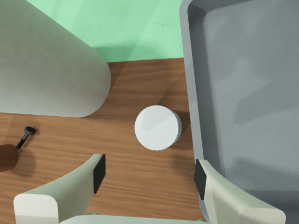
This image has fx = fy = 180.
How far is it from the tray at [245, 94] over to the mug at [47, 65], in m? Answer in a sentence.
Answer: The Euclidean distance from the tray at [245, 94] to the mug at [47, 65] measures 0.156 metres.
Estimate the distance between the camera and the bolt at [28, 133]. I need it in m. Answer in a sentence.
Answer: The camera is separated from the bolt at [28, 133] by 0.208 metres.
Is the surface at [42, 46] out past 0.25 metres from the camera?
Answer: no
Depth reading at the cylinder at [158, 127], in m? Answer in a sentence.
Answer: The cylinder at [158, 127] is at a depth of 0.145 metres.
Which would the camera see as farther away: the mug at [47, 65] or the surface at [102, 4]? Answer in a sentence.
Answer: Checking the mug at [47, 65] against the surface at [102, 4], the farther from the camera turns out to be the surface at [102, 4].
